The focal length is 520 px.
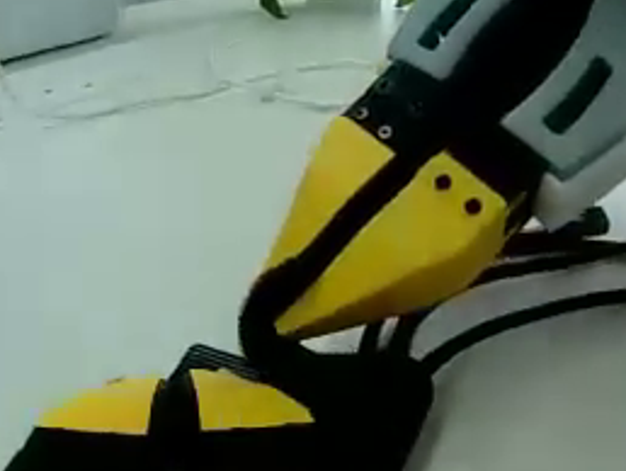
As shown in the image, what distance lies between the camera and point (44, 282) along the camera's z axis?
16.6 centimetres

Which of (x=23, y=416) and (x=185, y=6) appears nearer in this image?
(x=23, y=416)

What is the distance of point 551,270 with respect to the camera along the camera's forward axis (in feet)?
0.59

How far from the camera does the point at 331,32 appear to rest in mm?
599

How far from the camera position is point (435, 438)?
0.396 feet

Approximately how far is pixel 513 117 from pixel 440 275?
0.04 m

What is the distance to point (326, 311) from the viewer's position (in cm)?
11.0

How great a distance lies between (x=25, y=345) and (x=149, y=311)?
4.1cm

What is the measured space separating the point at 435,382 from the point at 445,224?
0.05 metres

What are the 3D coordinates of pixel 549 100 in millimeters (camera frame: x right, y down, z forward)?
(59, -28, 111)

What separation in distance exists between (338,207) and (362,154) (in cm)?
1.5

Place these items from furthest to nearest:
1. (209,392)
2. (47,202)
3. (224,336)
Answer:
(47,202)
(224,336)
(209,392)

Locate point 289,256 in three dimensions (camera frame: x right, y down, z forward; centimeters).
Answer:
(-0.5, 0.5, 11.9)

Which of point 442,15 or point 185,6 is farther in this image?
point 185,6

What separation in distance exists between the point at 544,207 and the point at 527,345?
58 millimetres

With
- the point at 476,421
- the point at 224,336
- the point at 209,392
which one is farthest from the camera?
the point at 224,336

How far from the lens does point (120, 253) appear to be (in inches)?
7.33

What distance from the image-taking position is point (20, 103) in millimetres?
354

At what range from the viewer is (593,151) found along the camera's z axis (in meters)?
0.10

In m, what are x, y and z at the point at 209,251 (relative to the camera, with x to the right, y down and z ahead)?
(-0.039, 0.006, 0.192)

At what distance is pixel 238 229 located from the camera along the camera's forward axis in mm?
205

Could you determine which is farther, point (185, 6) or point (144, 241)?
point (185, 6)

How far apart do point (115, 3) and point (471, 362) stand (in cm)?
67.7
